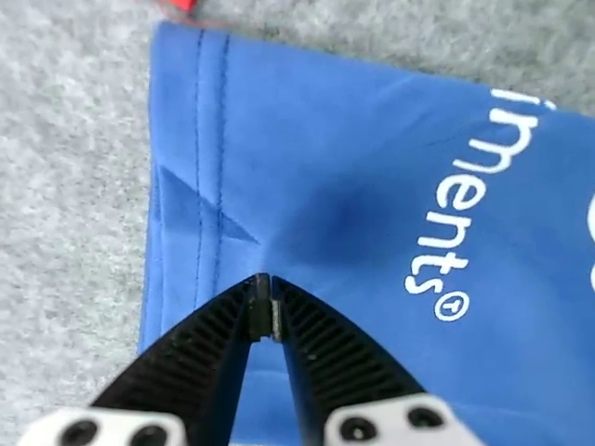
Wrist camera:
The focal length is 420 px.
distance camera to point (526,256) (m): 0.134
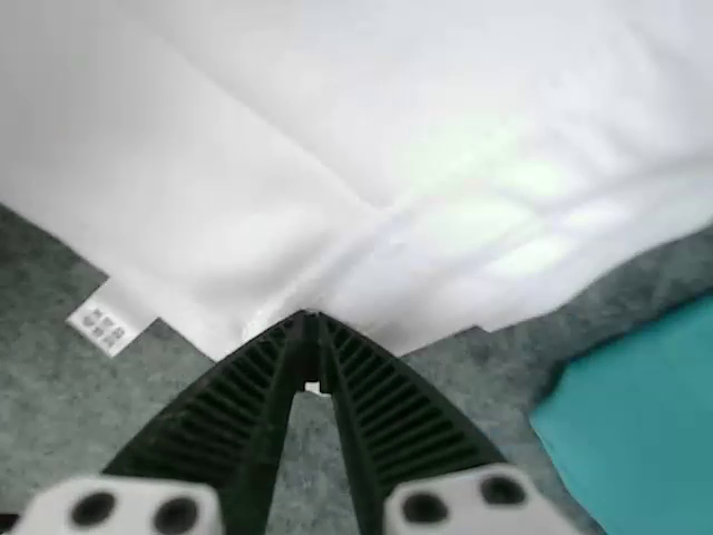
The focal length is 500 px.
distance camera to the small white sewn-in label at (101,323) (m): 0.155
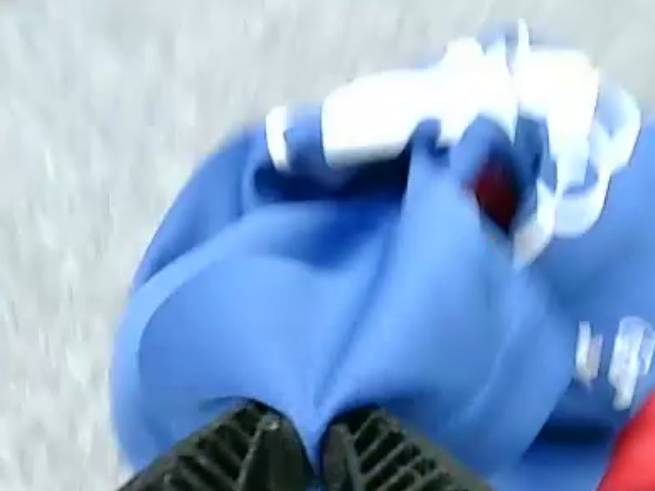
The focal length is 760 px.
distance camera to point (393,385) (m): 0.127
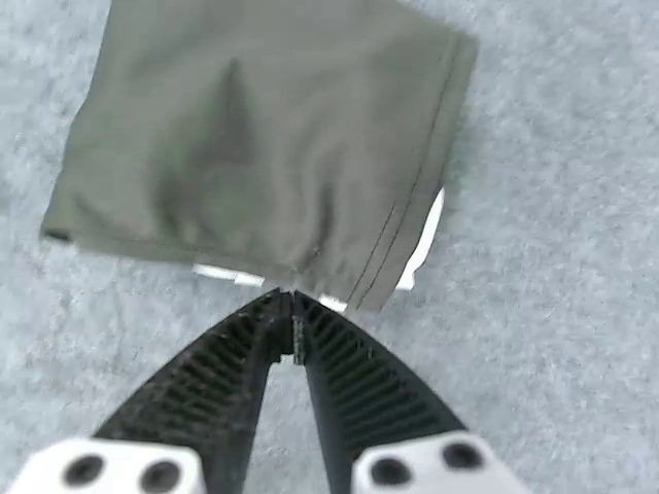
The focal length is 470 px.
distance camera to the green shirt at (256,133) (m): 0.210
